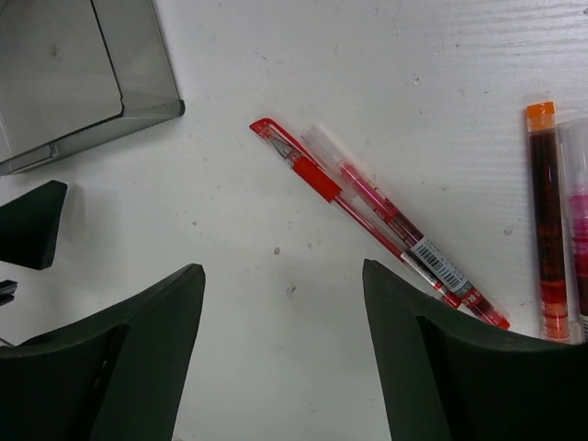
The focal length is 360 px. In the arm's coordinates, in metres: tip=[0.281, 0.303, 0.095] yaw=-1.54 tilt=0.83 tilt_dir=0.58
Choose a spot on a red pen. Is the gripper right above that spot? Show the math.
Red pen: at (266, 128)
Where the gripper would land: (345, 236)
Gap right in the picture ≈ -0.044 m
Gap up in the picture ≈ 0.061 m
Picture right, in the arm's axes = (cos(yaw), sin(yaw)) = (cos(-1.54), sin(-1.54)) = (0.031, -1.000)
Picture up, in the arm's axes = (-sin(yaw), cos(yaw)) = (1.000, 0.031)
Move = gap right × picture right + gap up × picture up = -0.044 × (0.031, -1.000) + 0.061 × (1.000, 0.031) = (0.060, 0.046) m
New position = tip + move = (0.281, 0.303) + (0.060, 0.046) = (0.341, 0.349) m
Distance to move = √(0.060² + 0.046²) = 0.076 m
Lined up (within 0.02 m)? 0.076 ≥ 0.02, so no
